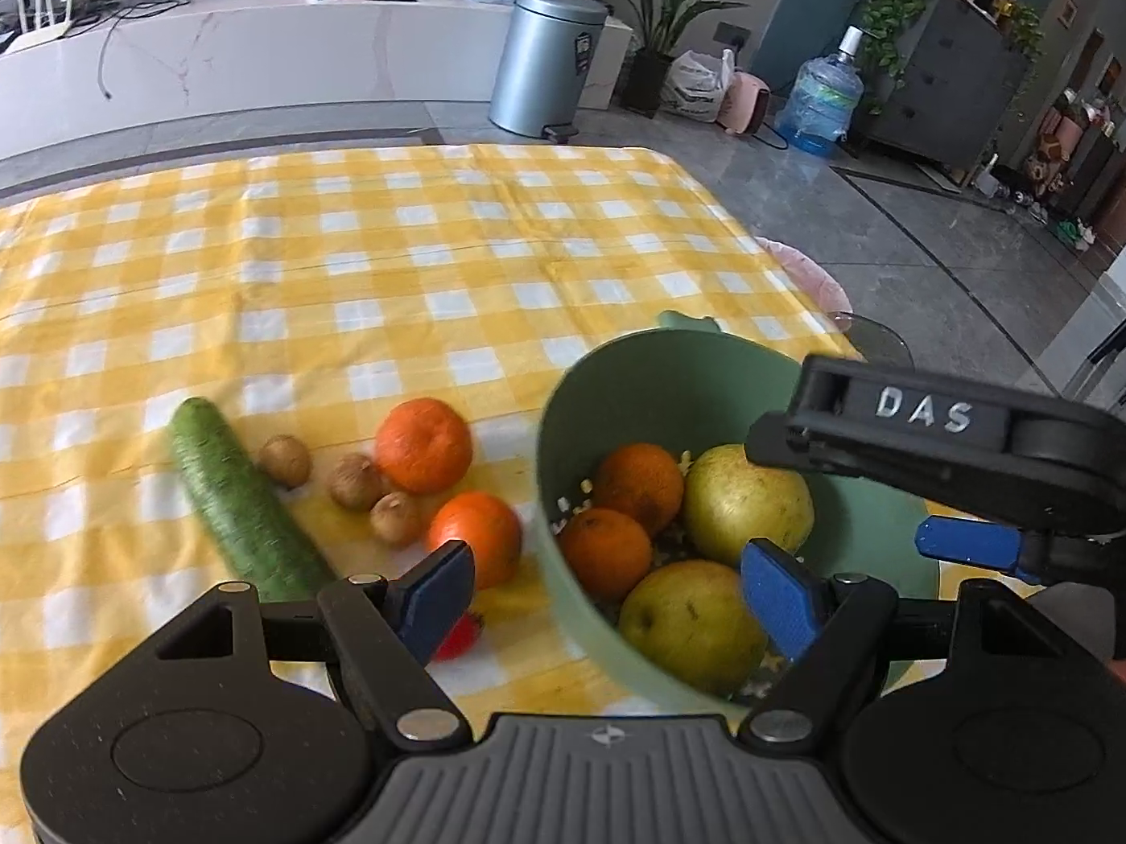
The orange located at (423, 449) has a width of 4.6 cm.
Of the small brown fruit located at (284, 460) and the round green plastic bowl, the one with the larger depth is the round green plastic bowl.
Checking the cucumber against the orange located at (423, 449), the farther from the camera turns out to be the orange.
